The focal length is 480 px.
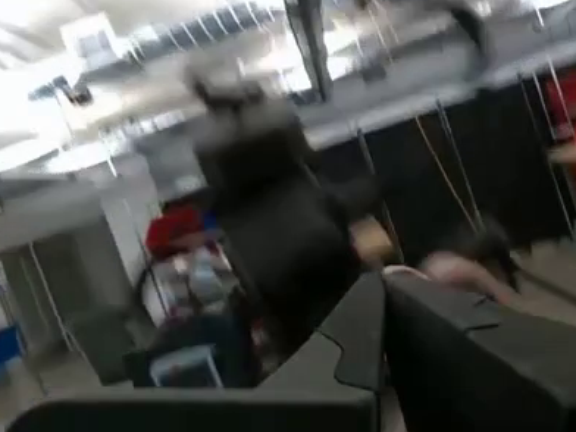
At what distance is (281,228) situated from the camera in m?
0.20

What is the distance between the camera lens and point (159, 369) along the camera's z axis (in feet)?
7.88

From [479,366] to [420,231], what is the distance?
4.06 meters

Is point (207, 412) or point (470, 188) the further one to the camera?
point (470, 188)

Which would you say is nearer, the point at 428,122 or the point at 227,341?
the point at 227,341

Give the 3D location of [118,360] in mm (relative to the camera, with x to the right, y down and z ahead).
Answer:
(-998, 859, 2947)

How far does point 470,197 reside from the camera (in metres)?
3.85

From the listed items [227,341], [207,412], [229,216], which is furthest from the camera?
[227,341]

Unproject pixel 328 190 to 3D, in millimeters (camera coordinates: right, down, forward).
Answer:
(18, -11, 211)

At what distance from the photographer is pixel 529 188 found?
3.79 meters

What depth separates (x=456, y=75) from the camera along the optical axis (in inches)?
149.89

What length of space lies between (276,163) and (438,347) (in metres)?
0.18

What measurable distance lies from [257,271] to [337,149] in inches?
151.55

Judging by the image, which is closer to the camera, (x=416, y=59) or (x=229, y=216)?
(x=229, y=216)

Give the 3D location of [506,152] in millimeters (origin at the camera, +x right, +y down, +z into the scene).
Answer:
(1817, -532, 3787)

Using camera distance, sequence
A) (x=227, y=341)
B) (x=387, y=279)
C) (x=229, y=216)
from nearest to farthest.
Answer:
(x=387, y=279), (x=229, y=216), (x=227, y=341)

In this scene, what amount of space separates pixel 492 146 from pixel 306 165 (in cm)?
397.9

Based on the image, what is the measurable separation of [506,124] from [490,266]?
4.02 m

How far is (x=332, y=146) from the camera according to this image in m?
3.99

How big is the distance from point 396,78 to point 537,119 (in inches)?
47.92

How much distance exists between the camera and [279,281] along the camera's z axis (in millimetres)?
200

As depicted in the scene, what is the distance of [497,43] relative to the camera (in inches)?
147.06

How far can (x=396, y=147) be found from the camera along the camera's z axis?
391.3 cm
